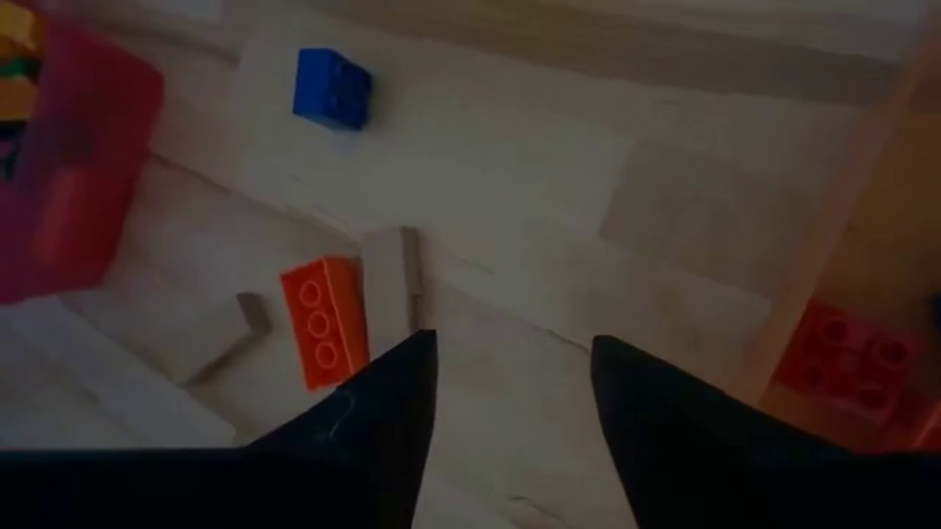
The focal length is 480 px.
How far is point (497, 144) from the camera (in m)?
0.226
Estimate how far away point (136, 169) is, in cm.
32.5
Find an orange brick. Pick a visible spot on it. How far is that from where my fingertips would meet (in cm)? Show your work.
Where the fingertips would meet: at (520, 347), depth: about 10.9 cm
Orange brick: at (321, 322), depth: about 24.2 cm
Ahead = object depth - fingertip depth = 24.2 - 10.9 = 13.3 cm
Right of the fingertips: about -8.8 cm
Down from the fingertips: about 1.0 cm
Total distance = sqrt(ahead^2 + right^2 + down^2) = sqrt(13.3^2 + (-8.8)^2 + 1.0^2) = 16.0 cm
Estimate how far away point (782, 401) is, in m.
0.181
